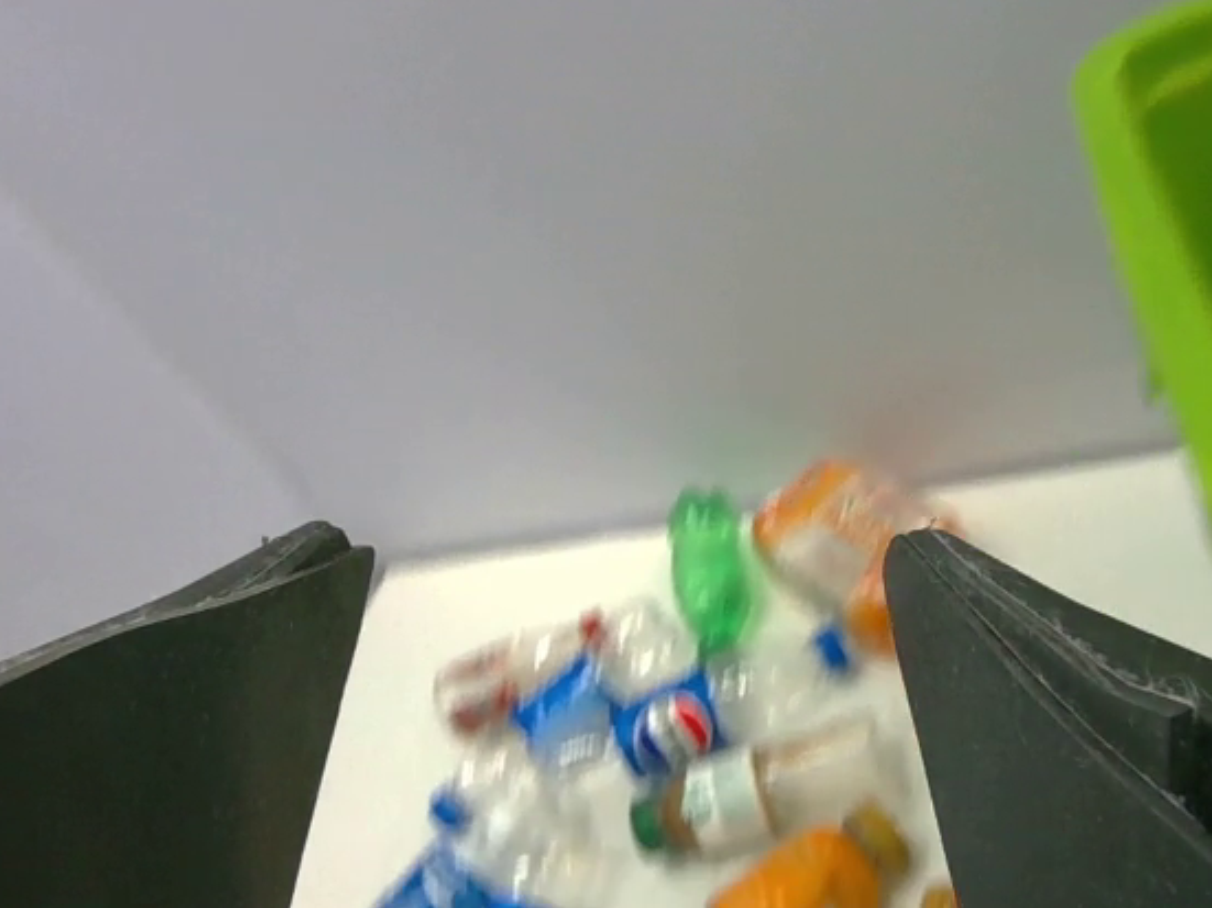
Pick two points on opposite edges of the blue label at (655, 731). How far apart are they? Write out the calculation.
Physical span: about 6.9 cm
Edge pixels: (620, 748), (712, 706)
Span in the image = sqrt((712 - 620)^2 + (748 - 706)^2) = 101 px
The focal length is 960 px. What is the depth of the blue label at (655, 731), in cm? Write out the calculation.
Distance from the camera = focal length * physical span / span in the image = 960 * 6.9 / 101 = 65.6 cm
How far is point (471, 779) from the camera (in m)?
0.727
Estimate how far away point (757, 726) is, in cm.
64.8
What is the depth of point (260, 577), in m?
0.115
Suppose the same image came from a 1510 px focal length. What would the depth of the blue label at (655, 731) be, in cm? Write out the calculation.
Distance from the camera = focal length * physical span / span in the image = 1510 * 6.9 / 101 = 103.2 cm
